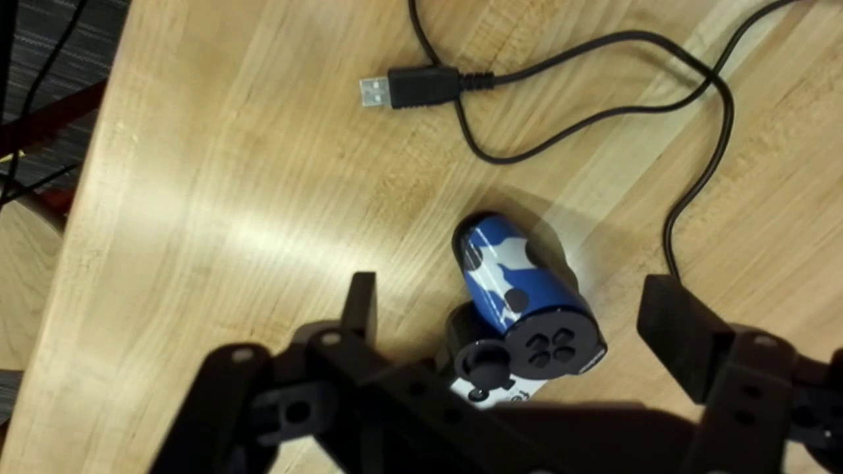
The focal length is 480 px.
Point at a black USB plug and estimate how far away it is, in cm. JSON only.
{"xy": [413, 86], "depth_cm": 20.4}
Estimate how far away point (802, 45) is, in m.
0.20
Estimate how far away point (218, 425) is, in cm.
8.5
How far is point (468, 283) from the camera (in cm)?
23.7
